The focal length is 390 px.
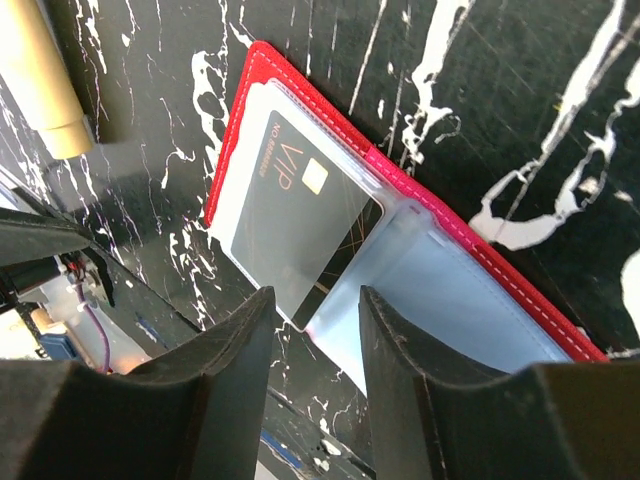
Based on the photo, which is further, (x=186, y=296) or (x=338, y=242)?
(x=186, y=296)

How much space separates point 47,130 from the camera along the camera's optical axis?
237 mm

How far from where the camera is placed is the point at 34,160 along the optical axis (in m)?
0.372

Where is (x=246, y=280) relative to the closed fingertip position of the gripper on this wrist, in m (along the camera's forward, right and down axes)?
(0.071, -0.040, 0.001)

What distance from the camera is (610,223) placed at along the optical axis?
9.5 centimetres

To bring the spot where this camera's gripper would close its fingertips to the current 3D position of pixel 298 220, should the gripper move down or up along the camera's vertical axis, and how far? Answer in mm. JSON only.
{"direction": "up", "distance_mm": 29}

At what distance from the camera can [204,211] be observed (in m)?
0.214

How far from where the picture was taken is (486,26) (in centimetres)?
9.2

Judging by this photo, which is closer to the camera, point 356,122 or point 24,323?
point 356,122

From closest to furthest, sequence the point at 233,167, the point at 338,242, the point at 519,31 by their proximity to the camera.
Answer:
the point at 519,31, the point at 338,242, the point at 233,167

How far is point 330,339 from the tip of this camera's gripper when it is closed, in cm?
3.3

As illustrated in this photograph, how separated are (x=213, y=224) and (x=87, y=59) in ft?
0.394

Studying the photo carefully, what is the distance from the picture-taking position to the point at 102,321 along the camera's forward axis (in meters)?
0.509

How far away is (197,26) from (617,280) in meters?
0.166

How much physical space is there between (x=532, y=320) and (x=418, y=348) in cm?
5.0

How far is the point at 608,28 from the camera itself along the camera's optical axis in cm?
7.9

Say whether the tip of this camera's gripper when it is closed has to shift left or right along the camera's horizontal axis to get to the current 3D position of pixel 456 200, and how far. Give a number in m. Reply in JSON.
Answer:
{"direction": "right", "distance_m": 0.042}

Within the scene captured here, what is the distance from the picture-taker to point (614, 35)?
0.260 ft

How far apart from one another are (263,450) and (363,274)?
0.264m

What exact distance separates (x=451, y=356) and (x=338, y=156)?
0.235 feet

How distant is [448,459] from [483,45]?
0.091 metres

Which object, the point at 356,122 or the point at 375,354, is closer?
the point at 375,354

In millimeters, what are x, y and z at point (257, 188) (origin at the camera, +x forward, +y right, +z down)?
(160, -26, -23)

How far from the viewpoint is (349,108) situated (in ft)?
0.415

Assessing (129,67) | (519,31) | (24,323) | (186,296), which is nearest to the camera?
(519,31)

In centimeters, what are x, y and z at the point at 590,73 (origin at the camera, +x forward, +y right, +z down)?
(8.4, 5.9, -3.7)

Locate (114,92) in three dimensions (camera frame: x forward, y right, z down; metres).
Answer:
(0.217, -0.115, -0.085)
